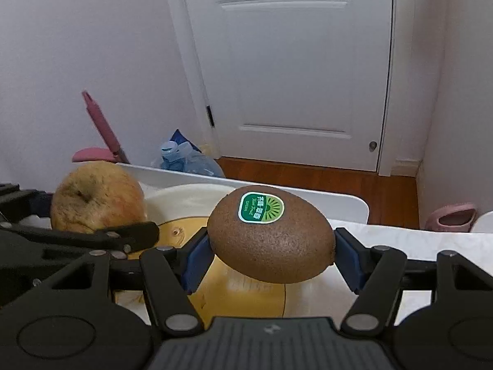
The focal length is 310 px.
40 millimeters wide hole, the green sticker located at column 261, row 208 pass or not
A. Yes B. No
A
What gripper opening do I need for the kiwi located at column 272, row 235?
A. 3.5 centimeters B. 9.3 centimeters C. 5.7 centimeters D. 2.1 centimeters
C
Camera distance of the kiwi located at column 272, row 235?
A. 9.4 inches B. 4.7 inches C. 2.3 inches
B
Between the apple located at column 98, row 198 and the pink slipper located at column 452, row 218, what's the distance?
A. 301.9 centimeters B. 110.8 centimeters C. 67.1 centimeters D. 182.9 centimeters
C
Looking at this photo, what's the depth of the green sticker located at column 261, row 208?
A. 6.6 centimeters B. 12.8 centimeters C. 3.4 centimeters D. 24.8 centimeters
B
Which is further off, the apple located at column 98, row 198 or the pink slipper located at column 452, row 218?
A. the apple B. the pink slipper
B
